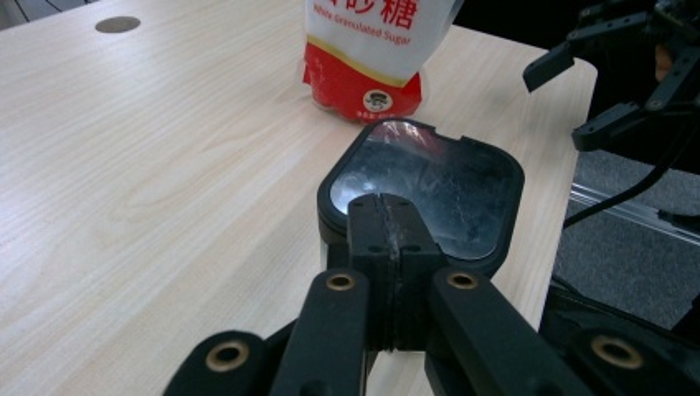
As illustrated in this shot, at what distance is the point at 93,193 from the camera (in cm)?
24.5

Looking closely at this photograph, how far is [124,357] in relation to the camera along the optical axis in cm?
17.7

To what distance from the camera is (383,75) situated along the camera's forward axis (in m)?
0.26

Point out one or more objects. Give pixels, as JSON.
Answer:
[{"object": "clear window", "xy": [428, 187]}]

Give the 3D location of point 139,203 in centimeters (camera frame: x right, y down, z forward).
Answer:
(-14.3, 0.4, 24.2)

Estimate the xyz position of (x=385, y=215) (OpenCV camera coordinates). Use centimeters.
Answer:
(1.0, 0.5, 9.7)

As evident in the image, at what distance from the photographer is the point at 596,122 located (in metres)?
0.24

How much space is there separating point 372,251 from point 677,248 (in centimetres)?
138.9

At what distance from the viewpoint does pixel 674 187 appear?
124.3 cm

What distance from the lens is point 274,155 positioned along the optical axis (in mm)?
282

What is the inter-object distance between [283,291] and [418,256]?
5.66 inches

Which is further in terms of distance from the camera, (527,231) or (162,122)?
(162,122)

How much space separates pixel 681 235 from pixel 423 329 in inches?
55.98

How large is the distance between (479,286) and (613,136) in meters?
0.24

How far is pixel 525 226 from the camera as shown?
249 millimetres

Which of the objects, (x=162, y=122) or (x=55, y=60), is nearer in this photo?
(x=162, y=122)

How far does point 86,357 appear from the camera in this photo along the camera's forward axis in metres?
0.18

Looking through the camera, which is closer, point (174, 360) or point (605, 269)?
point (174, 360)
